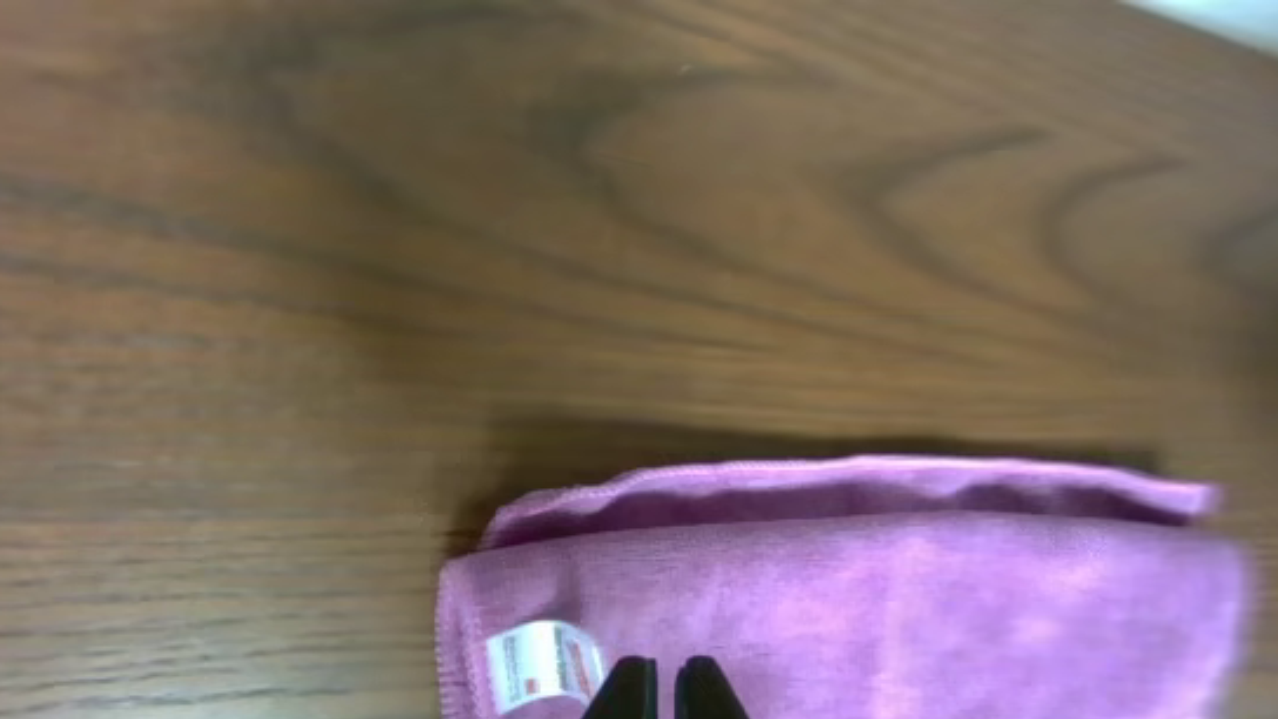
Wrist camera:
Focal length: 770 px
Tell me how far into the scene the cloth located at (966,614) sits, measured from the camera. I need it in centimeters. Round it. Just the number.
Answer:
26
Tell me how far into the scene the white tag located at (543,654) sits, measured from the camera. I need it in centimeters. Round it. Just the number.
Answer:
20
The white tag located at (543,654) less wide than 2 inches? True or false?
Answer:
True.
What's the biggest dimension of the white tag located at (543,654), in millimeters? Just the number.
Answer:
29
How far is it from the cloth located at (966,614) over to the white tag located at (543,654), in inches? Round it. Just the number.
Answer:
6
